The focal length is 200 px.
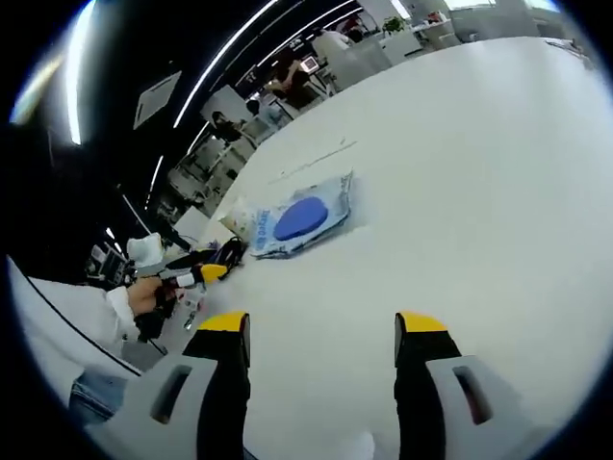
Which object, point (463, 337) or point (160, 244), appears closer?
point (463, 337)

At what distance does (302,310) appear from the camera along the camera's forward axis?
0.771 feet

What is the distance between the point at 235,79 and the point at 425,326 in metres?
6.022

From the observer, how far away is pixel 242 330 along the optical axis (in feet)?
0.281

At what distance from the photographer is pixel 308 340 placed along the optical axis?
0.204m

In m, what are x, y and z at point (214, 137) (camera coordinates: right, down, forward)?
(-2.474, -2.413, 4.569)

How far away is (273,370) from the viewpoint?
202mm

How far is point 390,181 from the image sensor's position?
0.263 m

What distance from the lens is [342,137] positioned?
1.493 ft

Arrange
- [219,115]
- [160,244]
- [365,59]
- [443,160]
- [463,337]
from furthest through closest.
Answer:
[219,115] → [365,59] → [160,244] → [443,160] → [463,337]

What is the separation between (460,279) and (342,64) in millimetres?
1667

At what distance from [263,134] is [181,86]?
2.519m

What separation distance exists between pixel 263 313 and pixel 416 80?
0.681 meters

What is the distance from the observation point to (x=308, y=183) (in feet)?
1.379

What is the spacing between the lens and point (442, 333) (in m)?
0.070

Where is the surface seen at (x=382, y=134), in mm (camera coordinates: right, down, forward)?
(147, -188, 347)

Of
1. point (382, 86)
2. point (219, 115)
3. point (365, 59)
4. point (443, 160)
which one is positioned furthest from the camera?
point (219, 115)

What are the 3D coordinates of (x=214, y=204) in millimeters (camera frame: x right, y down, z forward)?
(-2266, -606, 4590)

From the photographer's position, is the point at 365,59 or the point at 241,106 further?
the point at 241,106

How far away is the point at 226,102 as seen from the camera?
4.370 metres

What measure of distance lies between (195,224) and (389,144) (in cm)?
223.8

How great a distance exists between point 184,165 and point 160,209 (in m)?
1.382

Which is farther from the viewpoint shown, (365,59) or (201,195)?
(201,195)
